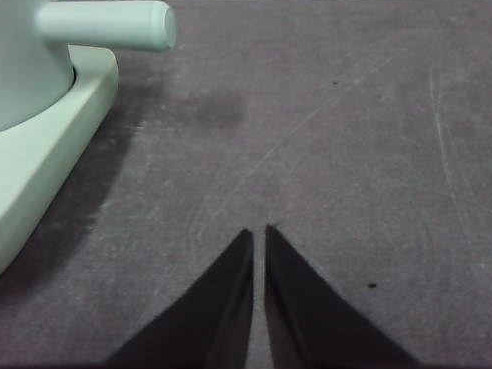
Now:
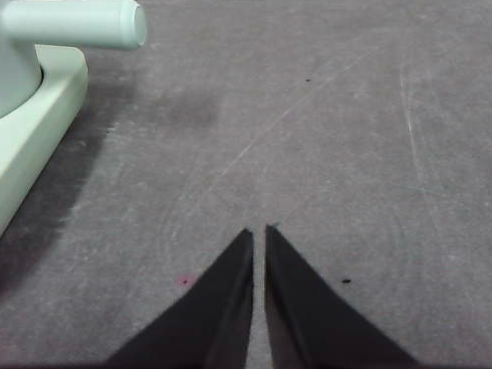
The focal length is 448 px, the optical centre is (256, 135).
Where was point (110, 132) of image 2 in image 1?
[138, 131]
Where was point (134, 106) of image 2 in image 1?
[163, 106]
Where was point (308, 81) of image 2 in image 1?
[335, 82]
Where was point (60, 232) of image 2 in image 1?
[89, 228]
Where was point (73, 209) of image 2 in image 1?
[102, 206]
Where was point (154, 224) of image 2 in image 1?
[181, 223]
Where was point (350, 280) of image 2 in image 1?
[375, 286]
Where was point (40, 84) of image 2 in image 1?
[72, 83]
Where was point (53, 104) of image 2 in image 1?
[84, 104]
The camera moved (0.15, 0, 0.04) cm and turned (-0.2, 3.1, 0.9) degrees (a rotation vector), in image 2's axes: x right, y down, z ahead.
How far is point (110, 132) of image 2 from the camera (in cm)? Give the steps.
Same point in image 1: (138, 131)
Lens distortion: small
Without the rotation = (138, 131) rotated by (0.2, -3.1, -0.9) degrees = (112, 131)
Parallax in x = 112 - 110 = 2 px, too small to triangulate
Estimated depth: about 36.8 cm
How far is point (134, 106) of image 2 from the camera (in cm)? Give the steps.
Same point in image 1: (163, 106)
Lens distortion: small
Without the rotation = (163, 106) rotated by (0.2, -3.1, -0.9) degrees = (137, 106)
Parallax in x = 137 - 134 = 3 px, too small to triangulate
Estimated depth: about 40.4 cm
